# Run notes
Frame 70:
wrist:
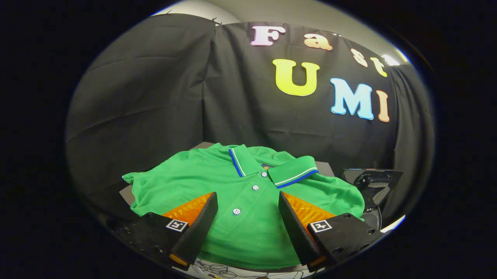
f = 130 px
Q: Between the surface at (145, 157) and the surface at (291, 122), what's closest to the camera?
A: Looks like the surface at (145, 157).
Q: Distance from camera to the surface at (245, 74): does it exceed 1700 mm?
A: No.
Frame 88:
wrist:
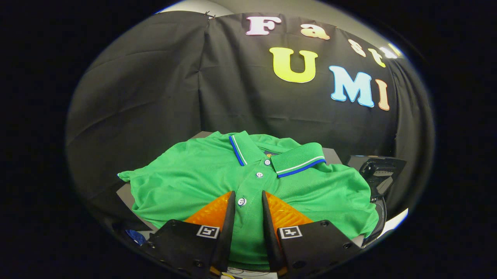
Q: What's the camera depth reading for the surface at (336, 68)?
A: It's 548 mm away.
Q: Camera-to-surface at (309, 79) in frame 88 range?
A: Close to 645 mm.
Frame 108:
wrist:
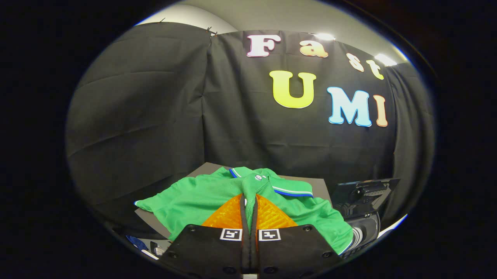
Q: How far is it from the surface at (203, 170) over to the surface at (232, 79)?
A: Somewhere around 709 mm.
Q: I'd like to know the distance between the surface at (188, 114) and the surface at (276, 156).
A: Just about 641 mm.
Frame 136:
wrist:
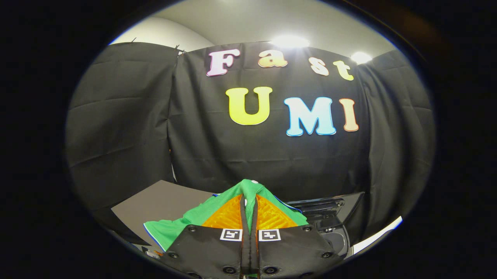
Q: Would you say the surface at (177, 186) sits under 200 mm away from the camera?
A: No.
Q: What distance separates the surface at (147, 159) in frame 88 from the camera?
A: Roughly 480 mm.
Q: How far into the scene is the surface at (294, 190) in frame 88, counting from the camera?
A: The surface at (294, 190) in frame 88 sits about 142 mm away.
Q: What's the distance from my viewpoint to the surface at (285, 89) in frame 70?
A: The surface at (285, 89) in frame 70 sits about 728 mm away.
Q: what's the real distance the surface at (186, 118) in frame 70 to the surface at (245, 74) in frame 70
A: Best guess: 489 mm.
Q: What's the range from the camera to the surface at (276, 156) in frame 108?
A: Around 850 mm.
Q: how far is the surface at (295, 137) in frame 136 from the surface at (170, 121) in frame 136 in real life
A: ~882 mm
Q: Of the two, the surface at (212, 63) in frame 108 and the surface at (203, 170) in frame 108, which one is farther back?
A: The surface at (212, 63) in frame 108, it's more distant.
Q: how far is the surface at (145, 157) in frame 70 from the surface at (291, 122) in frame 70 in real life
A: That's roughly 872 mm.
